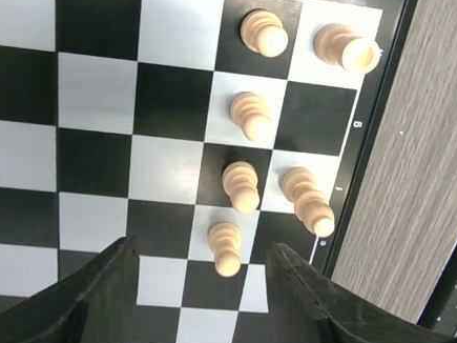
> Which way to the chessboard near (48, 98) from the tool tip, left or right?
Left
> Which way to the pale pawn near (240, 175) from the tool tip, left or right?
Right
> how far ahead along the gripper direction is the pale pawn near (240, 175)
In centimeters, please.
5.3 centimeters
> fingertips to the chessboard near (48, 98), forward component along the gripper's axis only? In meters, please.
0.070 meters
